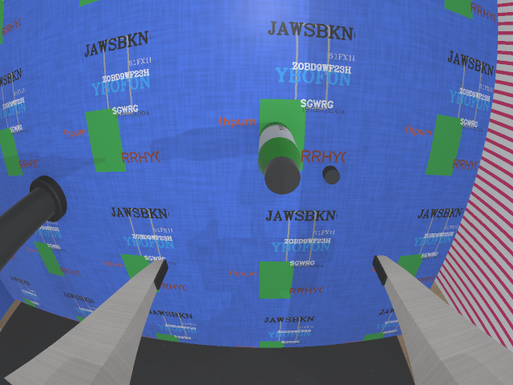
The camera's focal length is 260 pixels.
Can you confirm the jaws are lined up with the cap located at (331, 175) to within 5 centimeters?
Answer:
no
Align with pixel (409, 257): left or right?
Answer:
Right!
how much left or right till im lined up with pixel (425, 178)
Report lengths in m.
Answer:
0.254 meters to the right.
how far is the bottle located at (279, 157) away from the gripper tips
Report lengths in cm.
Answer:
11.6 centimeters from the fingertips.
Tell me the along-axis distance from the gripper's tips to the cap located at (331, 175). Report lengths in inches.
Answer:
I'd say 8.9 inches.
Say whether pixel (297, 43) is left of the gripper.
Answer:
no
